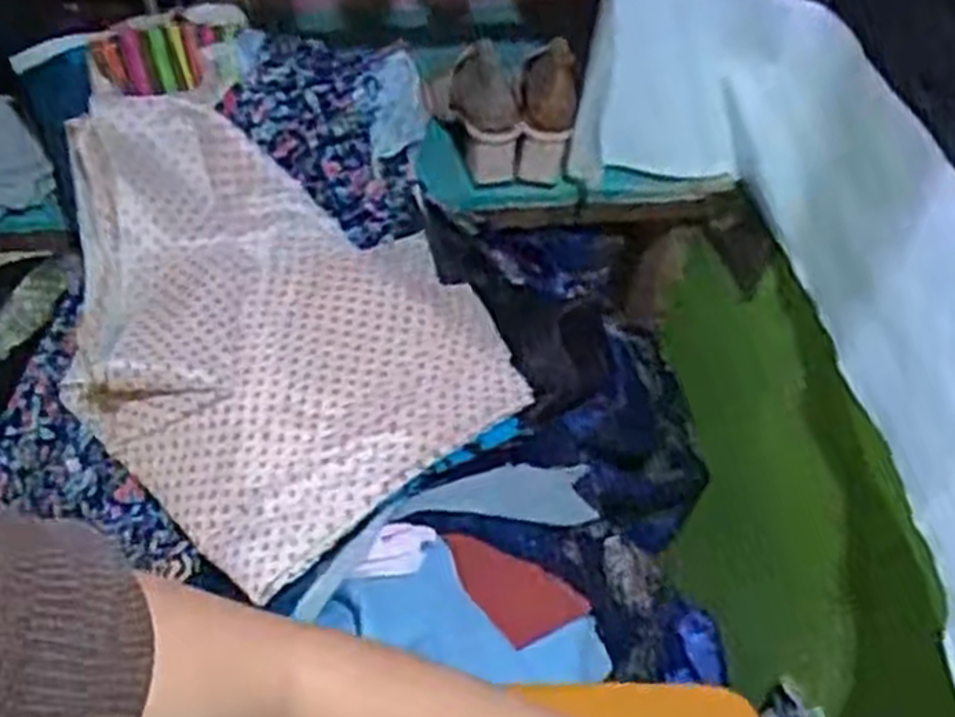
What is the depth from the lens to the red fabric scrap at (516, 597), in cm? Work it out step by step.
Edges: (444, 535), (558, 629)
Physical span across the line of sight ≈ 12.4 cm
Span in pixels = √((558 − 444)² + (629 − 535)²) = 148 px
Focal length ≈ 1020 px
Distance = focal length × physical span ÷ span in pixels = 1020 × 12.4 ÷ 148 = 85.5 cm
